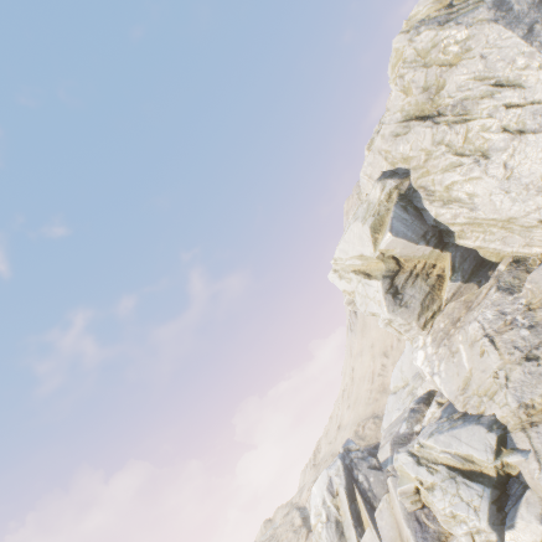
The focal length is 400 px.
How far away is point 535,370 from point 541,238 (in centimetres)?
629

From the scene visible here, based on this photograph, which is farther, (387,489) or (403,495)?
(387,489)

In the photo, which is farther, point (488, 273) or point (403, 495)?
point (488, 273)

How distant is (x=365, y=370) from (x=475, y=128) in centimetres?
4387

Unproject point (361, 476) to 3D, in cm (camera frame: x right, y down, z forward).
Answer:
(527, 1210, 2241)

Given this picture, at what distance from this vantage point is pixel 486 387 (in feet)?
60.0

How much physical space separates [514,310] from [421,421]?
24.6 ft

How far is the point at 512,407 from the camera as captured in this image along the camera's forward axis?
653 inches

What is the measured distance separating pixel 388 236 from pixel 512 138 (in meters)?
6.89

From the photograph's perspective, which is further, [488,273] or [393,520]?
[488,273]

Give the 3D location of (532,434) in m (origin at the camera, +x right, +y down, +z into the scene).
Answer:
(9.91, 6.32, 15.36)

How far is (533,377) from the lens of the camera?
16.6m

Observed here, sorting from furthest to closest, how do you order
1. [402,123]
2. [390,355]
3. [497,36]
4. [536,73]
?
[390,355] > [402,123] > [497,36] > [536,73]

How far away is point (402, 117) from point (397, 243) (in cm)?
726

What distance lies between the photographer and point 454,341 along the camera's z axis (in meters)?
21.7

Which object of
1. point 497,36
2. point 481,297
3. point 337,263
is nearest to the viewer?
point 497,36

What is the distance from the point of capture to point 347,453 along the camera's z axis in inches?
950

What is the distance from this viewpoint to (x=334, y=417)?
2779 inches

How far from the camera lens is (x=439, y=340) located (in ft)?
76.3

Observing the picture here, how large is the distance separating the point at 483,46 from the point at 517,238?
8836mm

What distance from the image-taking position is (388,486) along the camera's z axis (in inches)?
807

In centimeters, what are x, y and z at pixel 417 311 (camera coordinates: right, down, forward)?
(871, 263, 2456)

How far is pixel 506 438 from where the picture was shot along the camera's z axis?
16240 mm
